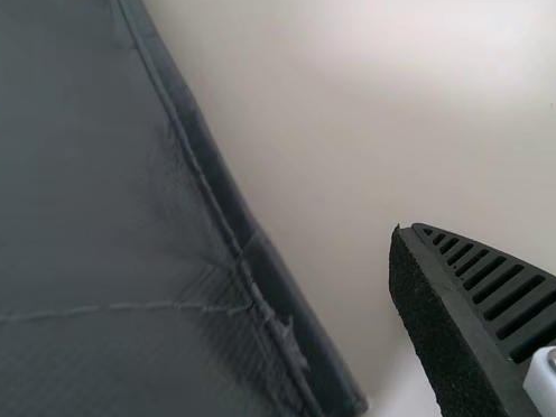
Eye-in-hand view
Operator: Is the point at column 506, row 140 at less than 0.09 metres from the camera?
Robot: No
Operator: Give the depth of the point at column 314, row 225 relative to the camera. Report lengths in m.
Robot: Around 0.151 metres
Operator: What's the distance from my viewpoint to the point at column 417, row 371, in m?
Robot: Around 0.123 metres
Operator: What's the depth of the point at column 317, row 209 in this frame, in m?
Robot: Around 0.152 metres
